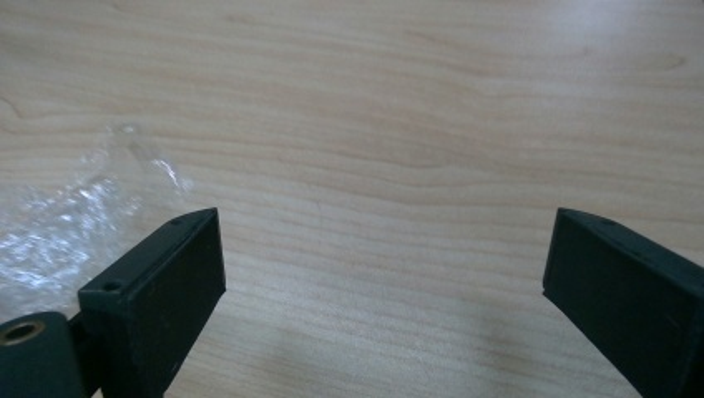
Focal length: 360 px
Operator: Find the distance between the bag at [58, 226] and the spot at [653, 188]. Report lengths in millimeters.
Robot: 246 millimeters
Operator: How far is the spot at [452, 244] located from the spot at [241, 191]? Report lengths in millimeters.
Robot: 90 millimeters
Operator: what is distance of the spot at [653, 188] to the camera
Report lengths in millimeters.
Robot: 144 millimeters
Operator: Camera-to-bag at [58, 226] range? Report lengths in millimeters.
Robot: 152 millimeters
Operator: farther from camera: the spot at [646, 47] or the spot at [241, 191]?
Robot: the spot at [646, 47]
